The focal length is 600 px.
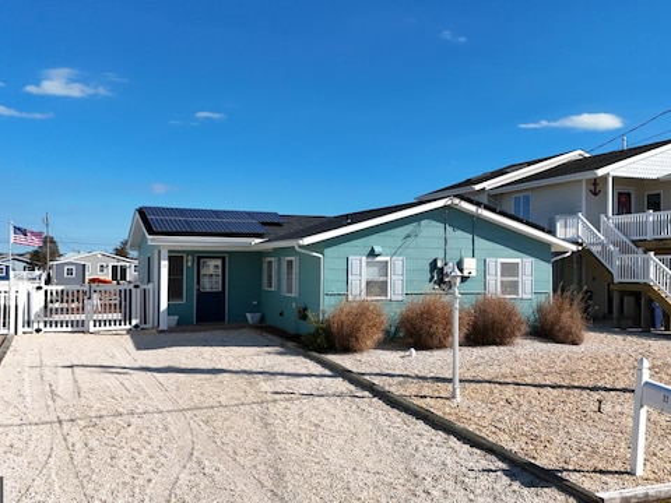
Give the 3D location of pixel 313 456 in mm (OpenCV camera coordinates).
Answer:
(-204, 1950, 5743)

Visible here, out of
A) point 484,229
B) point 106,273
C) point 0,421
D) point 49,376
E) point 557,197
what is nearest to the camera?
point 0,421

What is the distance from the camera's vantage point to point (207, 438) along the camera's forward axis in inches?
252

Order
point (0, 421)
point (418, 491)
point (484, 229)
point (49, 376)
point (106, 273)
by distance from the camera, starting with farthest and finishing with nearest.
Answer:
point (106, 273) → point (484, 229) → point (49, 376) → point (0, 421) → point (418, 491)

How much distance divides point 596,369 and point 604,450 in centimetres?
482

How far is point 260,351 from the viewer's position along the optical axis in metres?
12.5

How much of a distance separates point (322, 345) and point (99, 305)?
7.52 metres

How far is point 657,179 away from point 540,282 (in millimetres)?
8739

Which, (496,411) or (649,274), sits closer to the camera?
(496,411)

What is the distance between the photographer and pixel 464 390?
334 inches

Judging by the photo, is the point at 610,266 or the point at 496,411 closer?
the point at 496,411

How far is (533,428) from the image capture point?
6.57 meters

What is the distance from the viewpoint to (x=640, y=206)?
2197cm

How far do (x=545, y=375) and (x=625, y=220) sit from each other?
441 inches

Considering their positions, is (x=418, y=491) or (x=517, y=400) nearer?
(x=418, y=491)

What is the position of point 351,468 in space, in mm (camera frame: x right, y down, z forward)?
(146, 1947, 5383)

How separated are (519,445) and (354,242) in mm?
8574

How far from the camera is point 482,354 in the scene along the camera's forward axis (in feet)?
39.2

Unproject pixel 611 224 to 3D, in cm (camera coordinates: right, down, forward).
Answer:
(880, -87, 1871)

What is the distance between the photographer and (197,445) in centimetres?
615

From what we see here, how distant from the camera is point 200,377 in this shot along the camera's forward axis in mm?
9706

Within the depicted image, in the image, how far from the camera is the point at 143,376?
32.2ft

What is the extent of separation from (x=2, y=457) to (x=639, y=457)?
5734 mm
